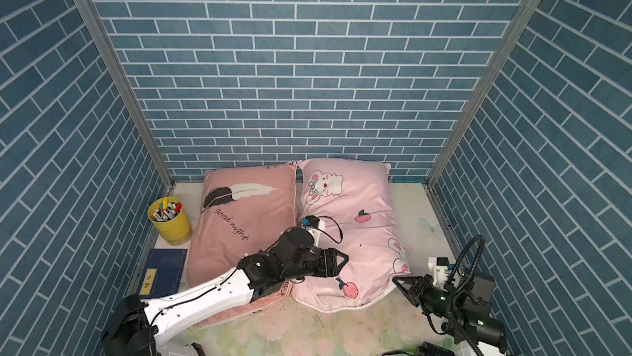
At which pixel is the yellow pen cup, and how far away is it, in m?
(168, 213), 0.945 m
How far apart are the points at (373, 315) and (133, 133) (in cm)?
103.7
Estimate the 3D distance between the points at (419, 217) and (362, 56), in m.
0.645
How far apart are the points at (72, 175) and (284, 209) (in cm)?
64.8
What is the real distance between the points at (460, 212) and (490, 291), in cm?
59.3
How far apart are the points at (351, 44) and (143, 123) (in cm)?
77.3
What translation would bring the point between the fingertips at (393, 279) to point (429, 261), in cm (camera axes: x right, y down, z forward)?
8.6, -5.5, -2.9
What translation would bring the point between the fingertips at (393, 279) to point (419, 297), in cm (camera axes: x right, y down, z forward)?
2.1, 1.4, -10.6
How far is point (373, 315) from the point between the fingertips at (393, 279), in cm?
17.3
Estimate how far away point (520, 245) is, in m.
0.789
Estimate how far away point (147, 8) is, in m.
0.765
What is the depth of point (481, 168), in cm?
94.8
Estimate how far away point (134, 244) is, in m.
1.007
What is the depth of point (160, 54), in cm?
85.6
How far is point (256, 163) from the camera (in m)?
1.191
